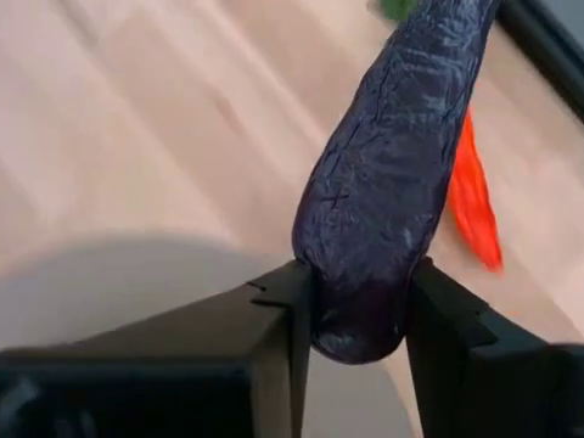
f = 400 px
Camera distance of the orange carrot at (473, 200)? About 24.1 cm.
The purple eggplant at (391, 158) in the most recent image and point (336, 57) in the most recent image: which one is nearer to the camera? The purple eggplant at (391, 158) in the most recent image.
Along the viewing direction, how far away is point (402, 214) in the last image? About 9.8 cm.
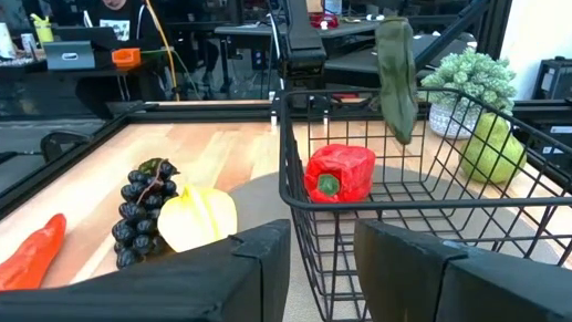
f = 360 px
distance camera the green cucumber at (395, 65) About 36.9 cm.
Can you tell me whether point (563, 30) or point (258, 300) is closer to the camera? Point (258, 300).
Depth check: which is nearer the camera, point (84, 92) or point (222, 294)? Point (222, 294).
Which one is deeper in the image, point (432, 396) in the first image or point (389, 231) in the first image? Point (389, 231) in the first image.
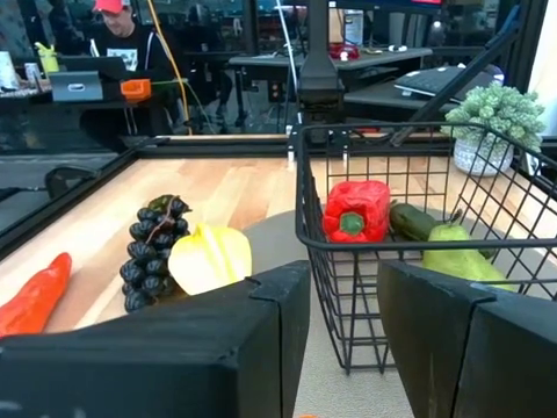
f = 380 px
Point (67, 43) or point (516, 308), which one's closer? Point (516, 308).
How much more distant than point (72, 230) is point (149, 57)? About 178.5 cm.
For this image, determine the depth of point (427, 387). About 7.2 cm.
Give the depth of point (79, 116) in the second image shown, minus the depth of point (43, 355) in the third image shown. 331.5 cm.
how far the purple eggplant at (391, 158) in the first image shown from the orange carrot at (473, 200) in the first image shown About 16.6 cm.
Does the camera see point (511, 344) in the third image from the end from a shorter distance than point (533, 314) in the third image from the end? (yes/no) Yes.
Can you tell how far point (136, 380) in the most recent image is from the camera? About 3.6 cm.
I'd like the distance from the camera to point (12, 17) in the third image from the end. About 27.9 cm.
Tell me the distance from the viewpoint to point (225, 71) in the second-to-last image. About 278.8 cm.
